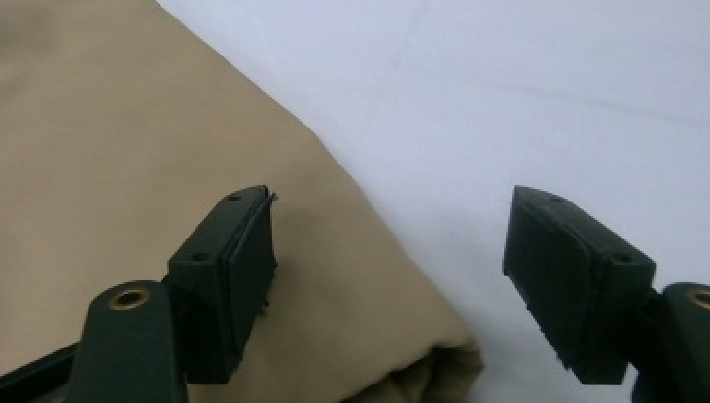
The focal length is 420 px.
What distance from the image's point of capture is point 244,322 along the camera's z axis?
0.08 meters

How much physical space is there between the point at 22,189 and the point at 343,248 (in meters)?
0.12

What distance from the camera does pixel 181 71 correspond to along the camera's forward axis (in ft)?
0.61

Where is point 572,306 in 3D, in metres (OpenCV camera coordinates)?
(0.037, 0.018, 0.072)

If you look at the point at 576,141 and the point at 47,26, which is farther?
the point at 47,26

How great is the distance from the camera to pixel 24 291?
4.68 inches

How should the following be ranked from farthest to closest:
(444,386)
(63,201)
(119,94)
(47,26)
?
(47,26) → (119,94) → (63,201) → (444,386)

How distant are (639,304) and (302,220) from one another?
8.5 centimetres

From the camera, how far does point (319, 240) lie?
4.67 inches

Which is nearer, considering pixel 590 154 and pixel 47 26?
pixel 590 154

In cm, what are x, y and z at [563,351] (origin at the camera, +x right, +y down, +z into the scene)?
(3.7, 2.6, 7.4)

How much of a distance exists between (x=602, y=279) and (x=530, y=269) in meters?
0.02

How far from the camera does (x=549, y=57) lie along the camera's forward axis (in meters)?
0.19

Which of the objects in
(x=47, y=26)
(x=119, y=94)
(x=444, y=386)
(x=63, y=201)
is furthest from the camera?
(x=47, y=26)

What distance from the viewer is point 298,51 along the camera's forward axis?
0.678ft

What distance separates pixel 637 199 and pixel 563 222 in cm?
8.9

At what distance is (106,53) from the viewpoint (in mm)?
193

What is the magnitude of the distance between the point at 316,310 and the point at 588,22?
201mm

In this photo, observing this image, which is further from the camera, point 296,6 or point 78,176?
point 296,6

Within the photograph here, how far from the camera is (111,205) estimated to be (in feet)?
0.47

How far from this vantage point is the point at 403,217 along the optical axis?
0.15m

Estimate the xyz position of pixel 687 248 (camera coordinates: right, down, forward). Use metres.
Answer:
(0.106, 0.015, 0.133)

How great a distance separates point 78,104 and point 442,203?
155mm
